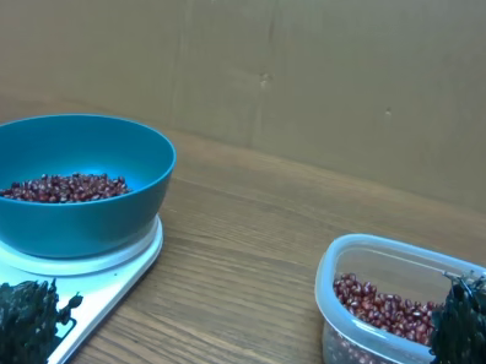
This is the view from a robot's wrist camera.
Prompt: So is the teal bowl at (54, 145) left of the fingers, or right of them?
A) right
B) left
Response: B

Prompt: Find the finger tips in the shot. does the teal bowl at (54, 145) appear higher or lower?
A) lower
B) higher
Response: B

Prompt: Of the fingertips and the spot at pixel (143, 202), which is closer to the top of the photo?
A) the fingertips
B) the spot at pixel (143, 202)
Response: B

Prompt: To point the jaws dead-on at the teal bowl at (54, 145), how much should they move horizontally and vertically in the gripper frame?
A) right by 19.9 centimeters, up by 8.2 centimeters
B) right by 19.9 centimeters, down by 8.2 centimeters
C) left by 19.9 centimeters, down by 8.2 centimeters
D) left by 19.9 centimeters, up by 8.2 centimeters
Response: C

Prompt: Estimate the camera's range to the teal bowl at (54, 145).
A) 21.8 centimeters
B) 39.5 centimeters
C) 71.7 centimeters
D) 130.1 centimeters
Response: B

